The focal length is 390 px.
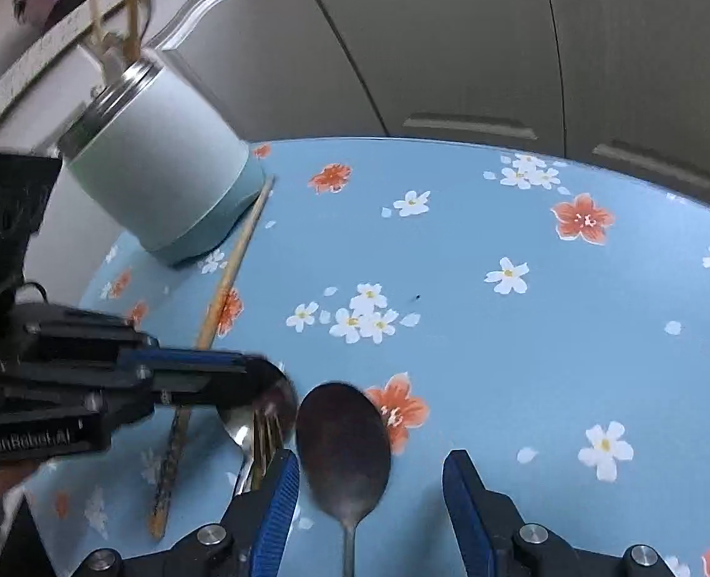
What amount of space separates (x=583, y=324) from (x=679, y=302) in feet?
0.154

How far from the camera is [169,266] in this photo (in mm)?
267

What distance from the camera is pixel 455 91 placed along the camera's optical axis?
74.5 cm

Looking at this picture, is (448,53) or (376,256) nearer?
(376,256)

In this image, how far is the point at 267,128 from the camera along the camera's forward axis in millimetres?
681

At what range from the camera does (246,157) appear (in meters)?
0.248

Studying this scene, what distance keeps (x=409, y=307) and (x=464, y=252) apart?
3.6 centimetres

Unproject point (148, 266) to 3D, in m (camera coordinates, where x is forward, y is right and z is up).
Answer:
(0.285, -0.169, 0.024)

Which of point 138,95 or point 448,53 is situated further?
point 448,53

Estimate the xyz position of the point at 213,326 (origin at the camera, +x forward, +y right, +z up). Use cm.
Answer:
(20.5, -7.9, -1.9)

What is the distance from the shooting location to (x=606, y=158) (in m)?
0.647

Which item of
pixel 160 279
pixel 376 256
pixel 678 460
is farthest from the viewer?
pixel 160 279

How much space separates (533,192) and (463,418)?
11.5cm

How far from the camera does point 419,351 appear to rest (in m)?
0.151

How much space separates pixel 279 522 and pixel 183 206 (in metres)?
0.196

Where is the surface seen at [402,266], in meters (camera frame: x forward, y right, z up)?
(0.177, 0.022, 0.011)

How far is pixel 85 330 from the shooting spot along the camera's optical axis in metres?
0.145

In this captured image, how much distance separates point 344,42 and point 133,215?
752 mm

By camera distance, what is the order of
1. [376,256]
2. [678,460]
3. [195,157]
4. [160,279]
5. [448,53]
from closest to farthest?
1. [678,460]
2. [376,256]
3. [195,157]
4. [160,279]
5. [448,53]

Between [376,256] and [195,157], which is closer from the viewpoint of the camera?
[376,256]

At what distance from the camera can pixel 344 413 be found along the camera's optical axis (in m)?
0.137

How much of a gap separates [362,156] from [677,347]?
0.202 meters

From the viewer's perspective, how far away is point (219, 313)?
0.210m
